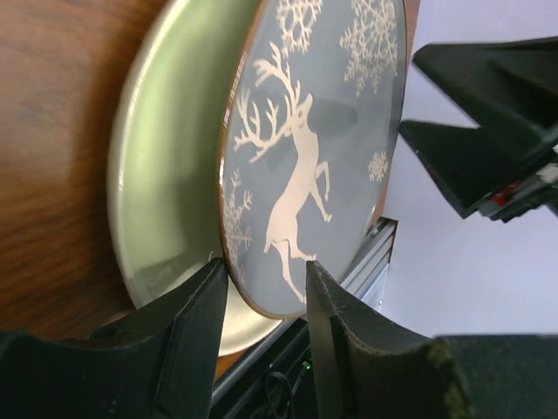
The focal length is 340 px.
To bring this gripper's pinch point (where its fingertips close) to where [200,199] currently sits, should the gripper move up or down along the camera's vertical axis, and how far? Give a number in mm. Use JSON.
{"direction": "up", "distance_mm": 30}

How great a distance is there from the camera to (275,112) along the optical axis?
159mm

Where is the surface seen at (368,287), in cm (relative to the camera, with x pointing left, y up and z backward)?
(-11.6, -10.4, -47.2)

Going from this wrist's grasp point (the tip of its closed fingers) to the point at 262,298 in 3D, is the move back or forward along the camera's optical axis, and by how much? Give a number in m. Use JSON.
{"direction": "forward", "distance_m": 0.022}

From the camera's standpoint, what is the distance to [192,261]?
0.148m

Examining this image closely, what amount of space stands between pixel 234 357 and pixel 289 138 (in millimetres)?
144

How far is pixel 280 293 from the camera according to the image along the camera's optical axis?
0.610 feet

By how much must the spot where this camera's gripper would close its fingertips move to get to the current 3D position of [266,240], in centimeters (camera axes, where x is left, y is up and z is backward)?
(0.1, 1.0, -2.4)

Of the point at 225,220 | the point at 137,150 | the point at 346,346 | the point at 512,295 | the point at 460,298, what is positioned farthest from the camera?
the point at 460,298

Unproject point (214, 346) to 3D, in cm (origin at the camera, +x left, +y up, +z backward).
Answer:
(2.4, -4.6, -11.7)

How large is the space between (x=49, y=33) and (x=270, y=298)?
0.457 feet

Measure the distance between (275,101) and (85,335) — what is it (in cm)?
12.4

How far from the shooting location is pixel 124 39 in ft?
0.356

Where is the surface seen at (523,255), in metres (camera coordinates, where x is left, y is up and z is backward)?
(-0.313, -0.056, -0.440)

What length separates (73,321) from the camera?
0.391 ft

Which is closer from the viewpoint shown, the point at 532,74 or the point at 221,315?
the point at 221,315

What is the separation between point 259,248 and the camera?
0.166 metres

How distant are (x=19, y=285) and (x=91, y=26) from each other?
80 mm

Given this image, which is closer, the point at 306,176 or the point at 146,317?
the point at 146,317

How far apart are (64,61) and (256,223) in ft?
0.312

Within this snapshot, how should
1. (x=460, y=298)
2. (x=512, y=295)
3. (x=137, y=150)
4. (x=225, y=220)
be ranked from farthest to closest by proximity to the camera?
(x=460, y=298) > (x=512, y=295) > (x=225, y=220) > (x=137, y=150)

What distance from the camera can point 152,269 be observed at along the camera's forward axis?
12.9cm

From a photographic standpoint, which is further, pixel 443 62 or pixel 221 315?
pixel 443 62

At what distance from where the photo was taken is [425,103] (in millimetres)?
439

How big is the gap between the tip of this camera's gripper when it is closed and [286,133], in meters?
0.069

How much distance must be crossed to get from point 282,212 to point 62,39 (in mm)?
119

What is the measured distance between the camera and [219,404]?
0.231m
